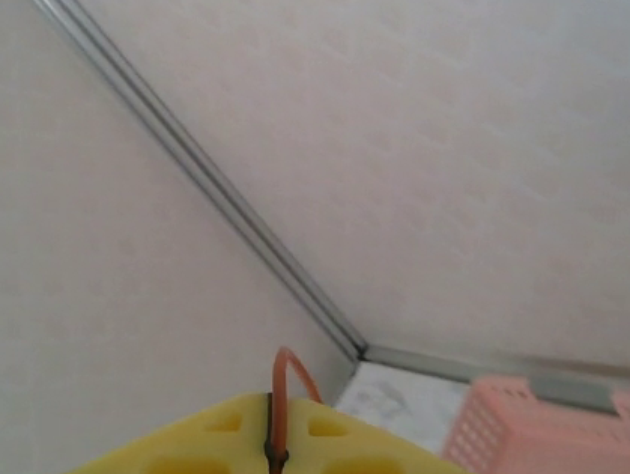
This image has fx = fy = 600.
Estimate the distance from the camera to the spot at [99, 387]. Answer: 29.0 inches
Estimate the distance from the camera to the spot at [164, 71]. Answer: 27.1 inches
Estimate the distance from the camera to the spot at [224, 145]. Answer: 29.3 inches
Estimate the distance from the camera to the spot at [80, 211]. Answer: 28.4 inches
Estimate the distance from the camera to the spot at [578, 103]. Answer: 15.9 inches
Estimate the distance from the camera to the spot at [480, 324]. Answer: 28.4 inches
